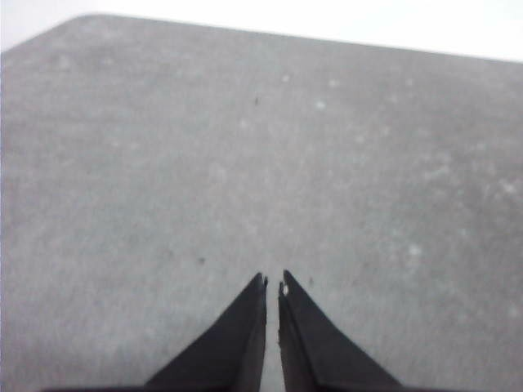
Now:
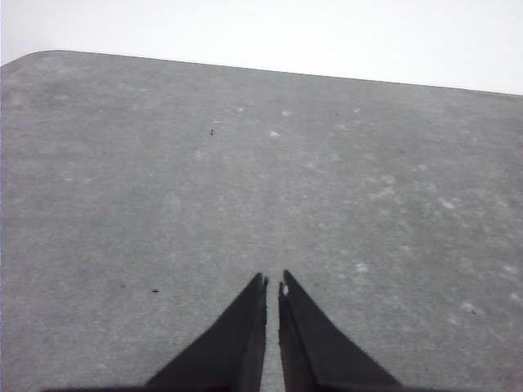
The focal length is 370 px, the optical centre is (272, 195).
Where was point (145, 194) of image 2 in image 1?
[191, 163]
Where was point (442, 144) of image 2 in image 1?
[503, 122]
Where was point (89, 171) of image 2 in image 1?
[136, 136]
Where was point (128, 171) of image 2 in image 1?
[174, 139]
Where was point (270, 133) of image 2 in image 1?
[316, 104]
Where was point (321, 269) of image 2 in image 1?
[371, 249]
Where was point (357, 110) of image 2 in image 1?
[410, 82]
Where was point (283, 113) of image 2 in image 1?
[331, 83]
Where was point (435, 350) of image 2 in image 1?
[495, 342]
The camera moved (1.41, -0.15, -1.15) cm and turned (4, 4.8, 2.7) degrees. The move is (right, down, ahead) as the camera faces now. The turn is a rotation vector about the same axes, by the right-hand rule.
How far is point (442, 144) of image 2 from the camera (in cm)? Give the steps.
In image 1: (503, 122)
Lens distortion: small
Without the rotation = (503, 122) rotated by (-4, -4.8, -2.7) degrees = (457, 142)
Parallax in x = 457 - 442 = 15 px
Pixels from centre = 457 - 272 = 185 px
Depth = (focal length * move right - pixels from centre * move ahead) / parallax = (370 * 1.41 - 185 * (-1.15)) / 15 = (521.7 - (-212.75)) / 15 = 734.45 / 15 = 49.0 cm
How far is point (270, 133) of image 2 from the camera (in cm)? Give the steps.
In image 1: (316, 104)
Lens distortion: small
Without the rotation = (316, 104) rotated by (-4, -4.8, -2.7) degrees = (281, 130)
Parallax in x = 281 - 270 = 11 px
Pixels from centre = 281 - 272 = 9 px
Depth = (focal length * move right - pixels from centre * move ahead) / parallax = (370 * 1.41 - 9 * (-1.15)) / 11 = (521.7 - (-10.35)) / 11 = 532.05 / 11 = 48.4 cm
